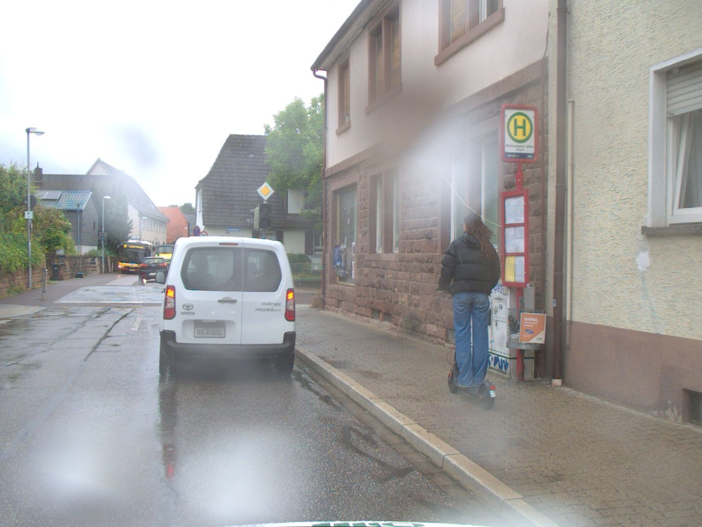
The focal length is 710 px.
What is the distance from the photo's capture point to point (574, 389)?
303 inches

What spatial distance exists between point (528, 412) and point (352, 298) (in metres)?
10.4

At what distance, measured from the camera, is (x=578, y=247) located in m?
7.82

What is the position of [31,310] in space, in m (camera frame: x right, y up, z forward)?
(-9.59, -1.33, 21.01)

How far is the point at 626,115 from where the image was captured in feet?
23.0

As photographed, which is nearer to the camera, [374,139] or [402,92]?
[402,92]

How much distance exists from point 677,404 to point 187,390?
536 cm

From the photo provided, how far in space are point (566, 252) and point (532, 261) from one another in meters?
0.37

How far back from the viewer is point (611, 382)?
7234 millimetres

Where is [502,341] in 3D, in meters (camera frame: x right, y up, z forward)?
(1.51, -0.74, 7.16)

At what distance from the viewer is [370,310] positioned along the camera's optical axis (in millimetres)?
15595

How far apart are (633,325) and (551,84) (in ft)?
9.81

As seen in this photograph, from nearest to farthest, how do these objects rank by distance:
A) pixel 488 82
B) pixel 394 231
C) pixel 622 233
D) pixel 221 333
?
1. pixel 622 233
2. pixel 221 333
3. pixel 488 82
4. pixel 394 231

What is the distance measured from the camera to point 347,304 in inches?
694

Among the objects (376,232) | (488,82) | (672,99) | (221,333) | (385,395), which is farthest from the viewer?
(376,232)

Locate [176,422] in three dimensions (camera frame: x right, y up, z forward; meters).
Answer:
(-2.10, -1.82, 8.50)

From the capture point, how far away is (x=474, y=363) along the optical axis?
7118 mm

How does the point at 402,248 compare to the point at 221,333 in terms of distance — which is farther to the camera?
the point at 402,248

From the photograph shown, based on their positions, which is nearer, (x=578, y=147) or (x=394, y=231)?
(x=578, y=147)

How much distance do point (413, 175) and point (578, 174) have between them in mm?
5532

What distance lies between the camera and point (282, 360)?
29.4 ft

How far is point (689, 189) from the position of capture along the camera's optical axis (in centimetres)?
657

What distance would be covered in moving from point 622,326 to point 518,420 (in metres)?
1.49
